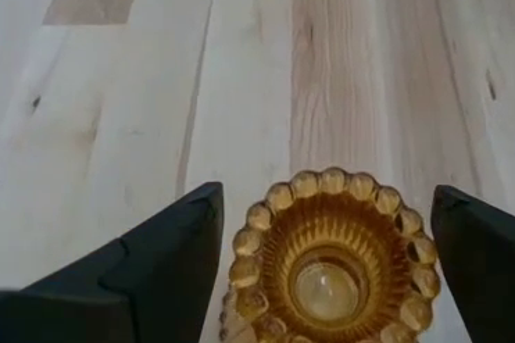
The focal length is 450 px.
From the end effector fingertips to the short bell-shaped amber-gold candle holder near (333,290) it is 2 cm.
